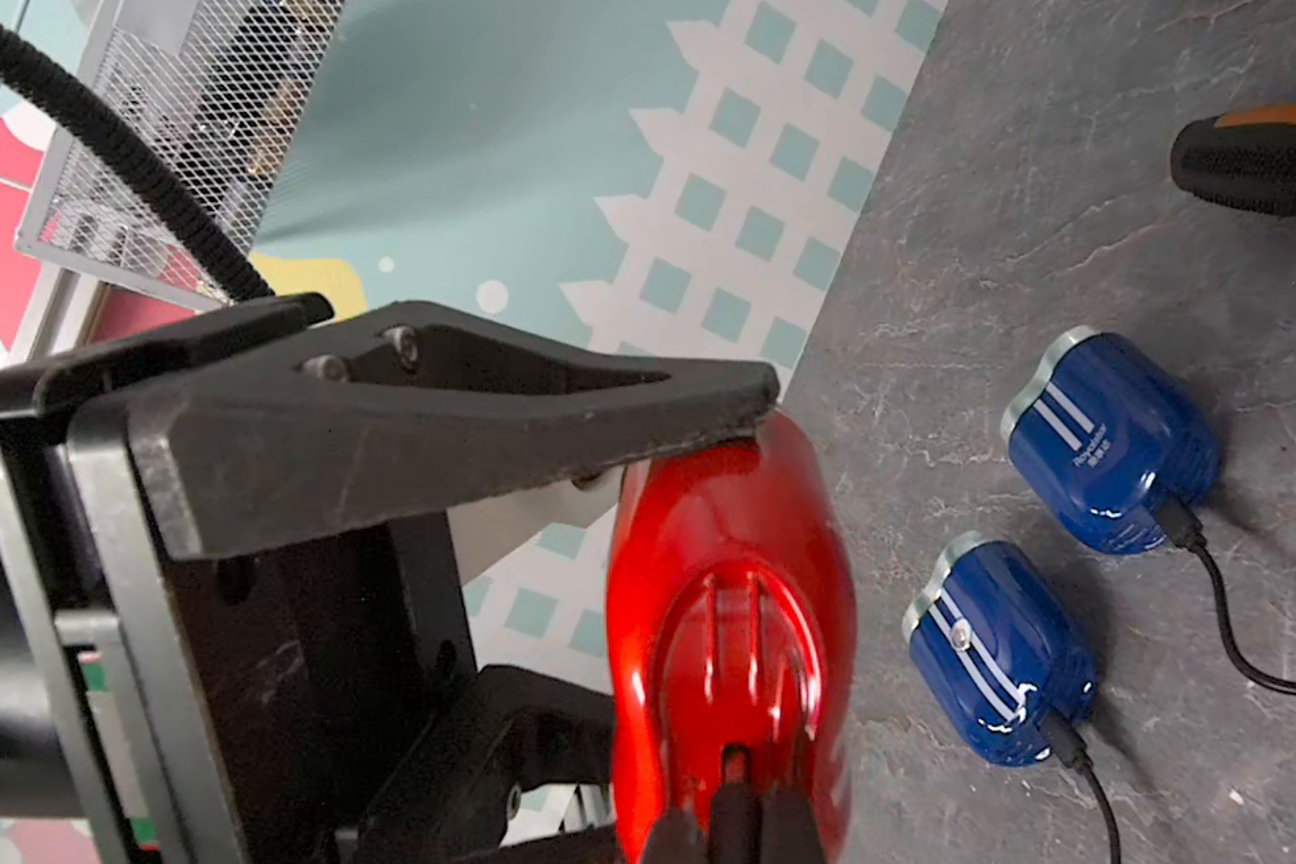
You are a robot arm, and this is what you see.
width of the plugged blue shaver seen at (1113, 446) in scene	6 centimeters
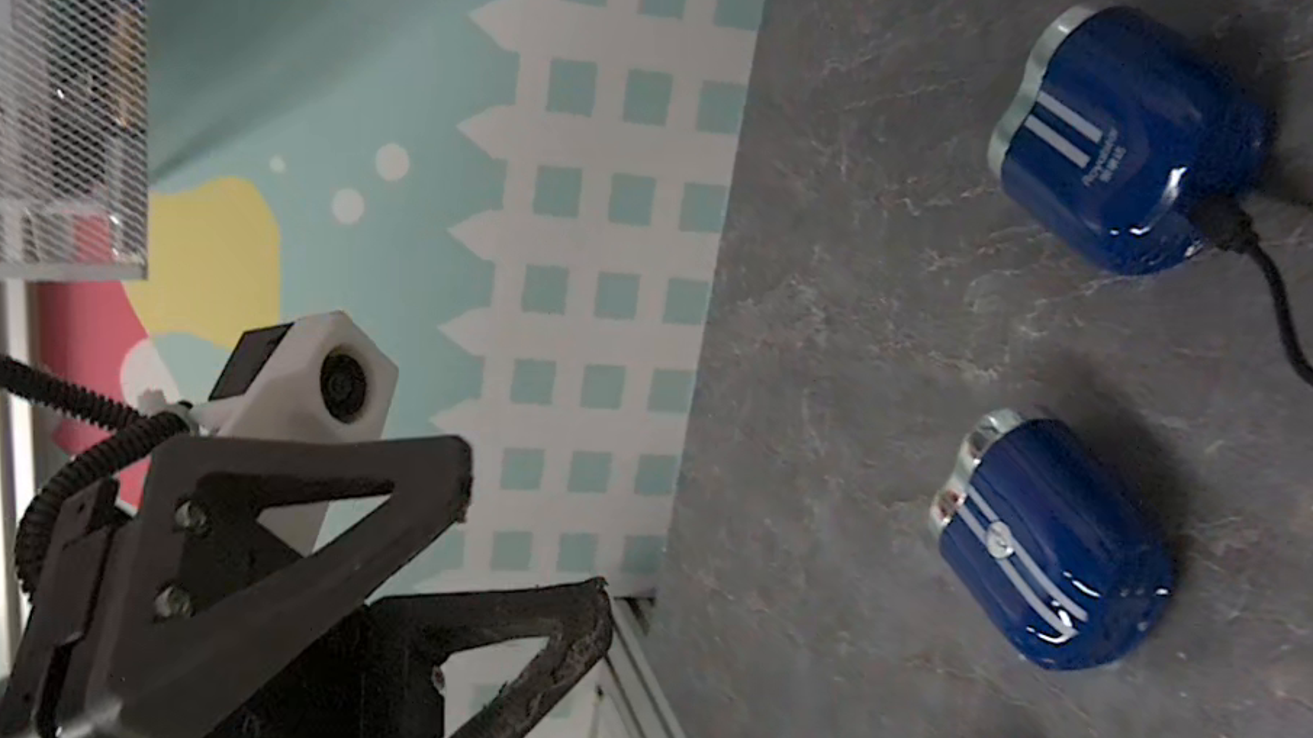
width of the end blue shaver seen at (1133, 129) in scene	6 centimeters
